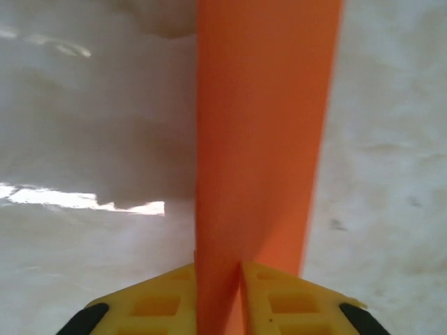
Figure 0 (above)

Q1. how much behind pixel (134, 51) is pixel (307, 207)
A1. 4.3 cm more distance.

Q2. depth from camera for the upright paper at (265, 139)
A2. Its depth is about 10.4 cm.

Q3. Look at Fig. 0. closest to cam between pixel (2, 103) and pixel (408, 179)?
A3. Pixel (2, 103) is in front.

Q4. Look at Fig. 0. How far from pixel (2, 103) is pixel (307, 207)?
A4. Around 12.9 cm, point to point.

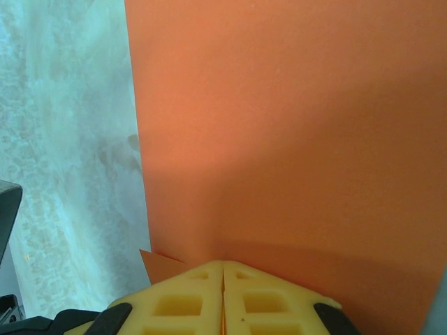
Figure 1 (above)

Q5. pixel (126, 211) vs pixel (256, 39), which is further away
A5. That's pixel (126, 211).

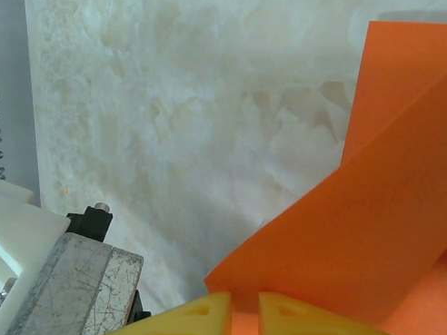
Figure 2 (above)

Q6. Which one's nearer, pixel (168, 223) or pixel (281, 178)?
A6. Pixel (281, 178), I think.

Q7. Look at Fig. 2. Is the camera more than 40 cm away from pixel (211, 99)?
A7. No

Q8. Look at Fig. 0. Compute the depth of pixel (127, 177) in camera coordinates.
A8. Somewhere near 10.9 cm.

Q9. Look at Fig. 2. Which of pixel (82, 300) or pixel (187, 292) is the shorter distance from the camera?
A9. Pixel (82, 300) is the nearer one.

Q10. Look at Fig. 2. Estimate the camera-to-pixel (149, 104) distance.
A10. I'd estimate 23.2 cm.

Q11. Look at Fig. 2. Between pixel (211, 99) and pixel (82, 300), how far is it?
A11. About 11.8 cm, straight-line.

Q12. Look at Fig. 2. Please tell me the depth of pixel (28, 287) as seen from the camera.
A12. About 8.4 cm from the camera.

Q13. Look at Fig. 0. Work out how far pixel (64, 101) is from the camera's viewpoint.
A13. Around 9.3 cm.

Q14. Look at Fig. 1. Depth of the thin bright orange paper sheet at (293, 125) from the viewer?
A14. The depth is 6.8 cm.

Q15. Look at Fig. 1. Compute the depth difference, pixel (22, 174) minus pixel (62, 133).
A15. by 11.3 cm

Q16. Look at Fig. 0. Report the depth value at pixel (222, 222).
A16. 9.3 cm or so.

